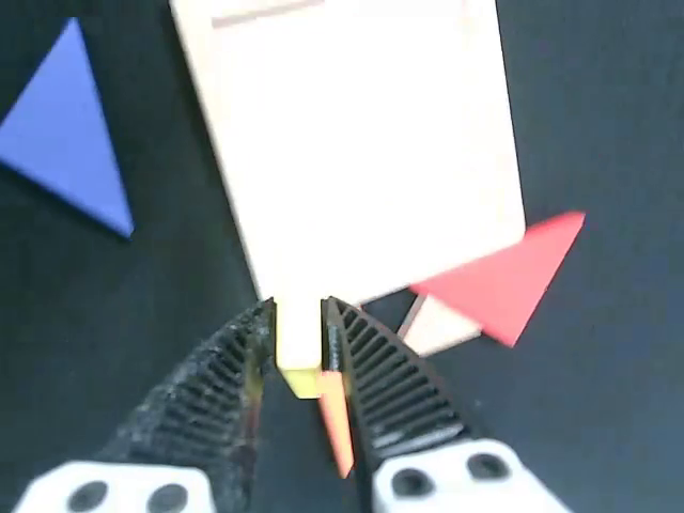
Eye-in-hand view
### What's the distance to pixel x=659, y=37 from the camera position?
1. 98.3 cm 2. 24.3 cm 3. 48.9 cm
2

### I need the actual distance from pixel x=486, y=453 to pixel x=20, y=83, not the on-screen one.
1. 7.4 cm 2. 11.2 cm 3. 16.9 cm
3

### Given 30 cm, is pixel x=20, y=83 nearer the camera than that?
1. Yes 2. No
1

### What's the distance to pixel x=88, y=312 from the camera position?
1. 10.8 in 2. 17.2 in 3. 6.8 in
3

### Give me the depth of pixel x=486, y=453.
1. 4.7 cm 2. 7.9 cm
2

